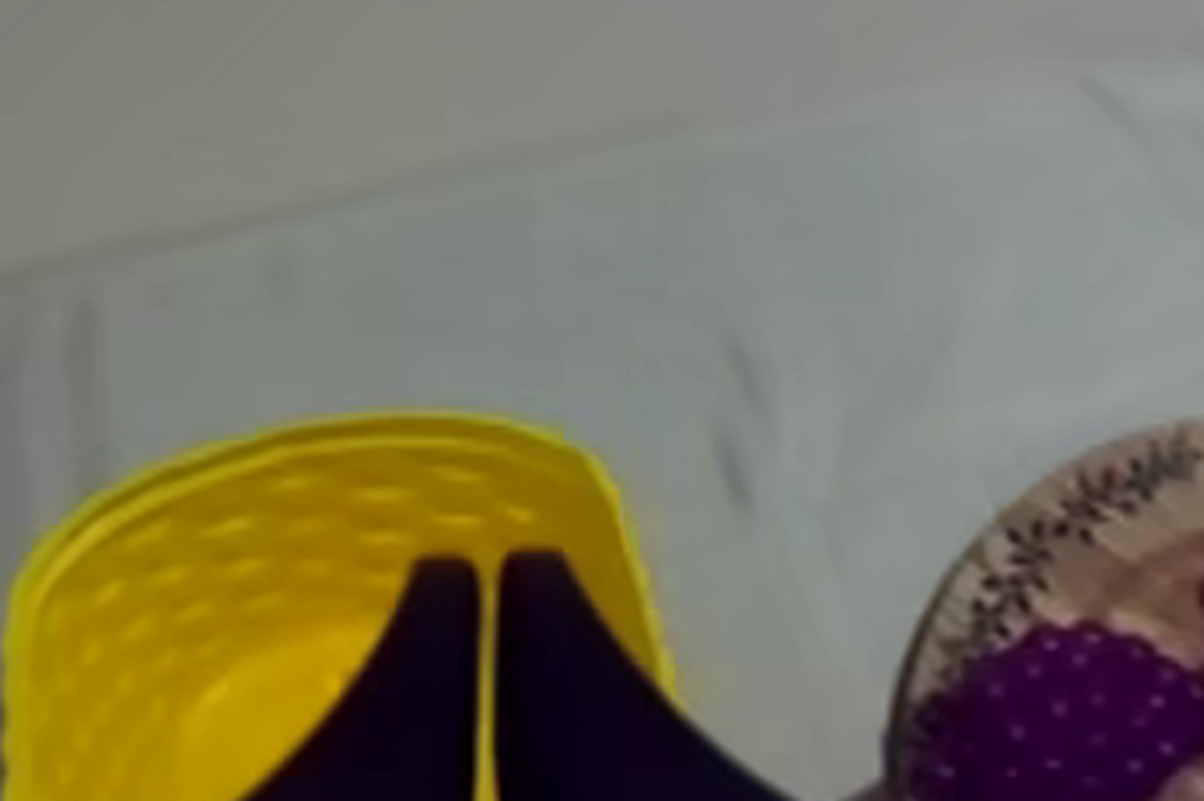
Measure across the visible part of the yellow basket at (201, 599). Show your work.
Real size ~ 20.1 cm
Opposite edges: (5, 763), (609, 486)
Size in the image = sqrt((609 - 5)**2 + (763 - 486)**2) = 664 px
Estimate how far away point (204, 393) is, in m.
0.59
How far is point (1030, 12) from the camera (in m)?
0.65
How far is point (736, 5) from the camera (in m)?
0.62
